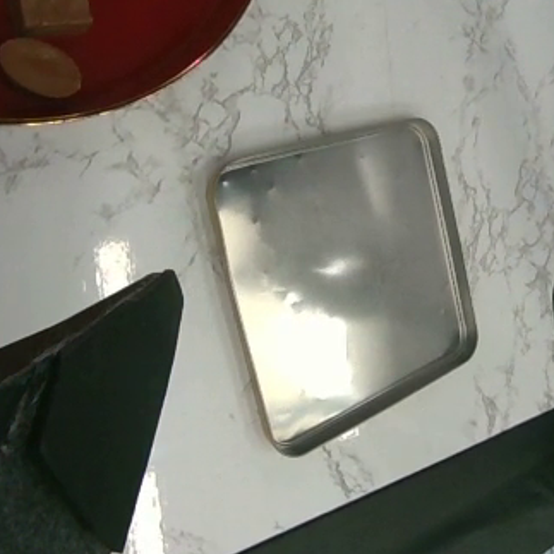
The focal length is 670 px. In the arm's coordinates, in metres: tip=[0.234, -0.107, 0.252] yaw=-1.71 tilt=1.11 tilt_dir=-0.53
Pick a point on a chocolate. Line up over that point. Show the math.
Chocolate: pixel (45, 12)
Where the gripper would land: (76, 275)
Offset right in the image ≈ -0.026 m
Offset up in the image ≈ 0.126 m
Image right, in the arm's axes = (cos(yaw), sin(yaw)) = (cos(-1.71), sin(-1.71)) = (-0.139, -0.990)
Image up, in the arm's axes = (-sin(yaw), cos(yaw)) = (0.990, -0.139)
Move = offset right × image right + offset up × image up = -0.026 × (-0.139, -0.990) + 0.126 × (0.990, -0.139) = (0.128, 0.008) m
New position = tip + move = (0.234, -0.107) + (0.128, 0.008) = (0.362, -0.099) m
Distance to move = √(0.128² + 0.008²) = 0.128 m
Already lined up (within 0.02 m)? 0.128 ≥ 0.02, so no
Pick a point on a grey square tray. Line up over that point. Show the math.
Grey square tray: pixel (343, 256)
Where the gripper would land: (76, 275)
Offset right in the image ≈ 0.169 m
Offset up in the image ≈ 0.012 m
Image right, in the arm's axes = (cos(yaw), sin(yaw)) = (cos(-1.71), sin(-1.71)) = (-0.139, -0.990)
Image up, in the arm's axes = (-sin(yaw), cos(yaw)) = (0.990, -0.139)
Move = offset right × image right + offset up × image up = 0.169 × (-0.139, -0.990) + 0.012 × (0.990, -0.139) = (-0.012, -0.169) m
New position = tip + move = (0.234, -0.107) + (-0.012, -0.169) = (0.222, -0.276) m
Distance to move = √((-0.012)² + (-0.169)²) = 0.169 m
Already lined up (within 0.02 m)? 0.169 ≥ 0.02, so no
